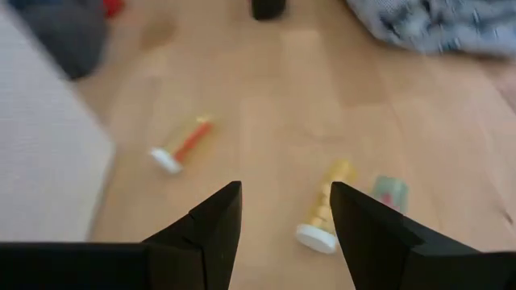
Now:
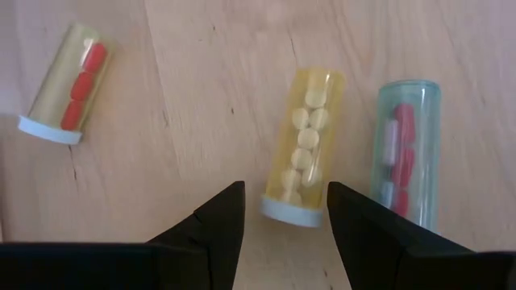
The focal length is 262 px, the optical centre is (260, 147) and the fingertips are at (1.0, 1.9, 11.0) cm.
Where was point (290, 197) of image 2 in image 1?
[321, 224]
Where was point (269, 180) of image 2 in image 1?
[306, 213]
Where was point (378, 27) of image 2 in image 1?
[376, 150]
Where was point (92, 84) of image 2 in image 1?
[195, 144]
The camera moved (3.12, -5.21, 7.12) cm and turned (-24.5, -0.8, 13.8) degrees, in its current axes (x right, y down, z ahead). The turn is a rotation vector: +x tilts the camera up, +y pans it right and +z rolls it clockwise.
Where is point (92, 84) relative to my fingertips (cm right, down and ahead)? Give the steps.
Match in image 1: (195, 144)
Lens distortion: small
With the camera's turn undone = (195, 144) rotated by (24.5, 0.8, -13.8) degrees = (180, 43)
Parallax in x = 180 − 92 = 88 px
Pixels from centre = 180 − 260 = -80 px
Depth = (focal length × move right − pixels from centre × move ahead) / parallax = (262 × 3.12 − (-80) × 7.12) / 88 = (817.44 − (-569.6)) / 88 = 1387.04 / 88 = 15.8 cm
Right of the camera ≈ -10.3 cm
Down from the camera ≈ -3.9 cm
Offset = (right, down, depth) − fingertips = (-10.3, -3.9, 15.8) − (1.0, 1.9, 11.0) = (-11.3, -5.8, 4.8) cm
Would the fingertips close on that exact spot? no
